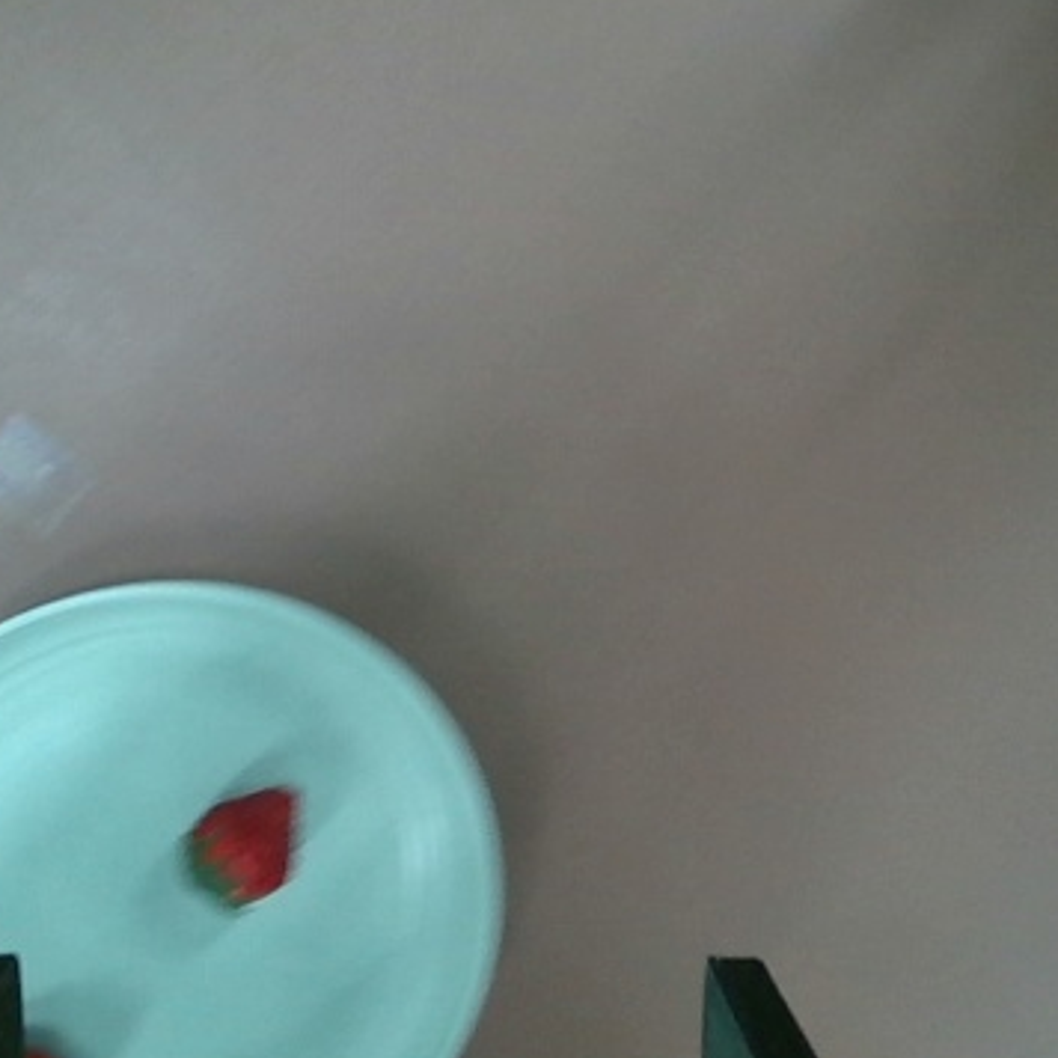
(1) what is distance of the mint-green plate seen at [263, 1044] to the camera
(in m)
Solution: 0.354 m
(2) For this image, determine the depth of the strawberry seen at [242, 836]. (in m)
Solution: 0.334 m
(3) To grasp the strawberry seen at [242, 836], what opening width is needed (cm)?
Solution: 3.1 cm
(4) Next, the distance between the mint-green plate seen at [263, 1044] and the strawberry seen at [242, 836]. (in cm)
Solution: 7.3 cm
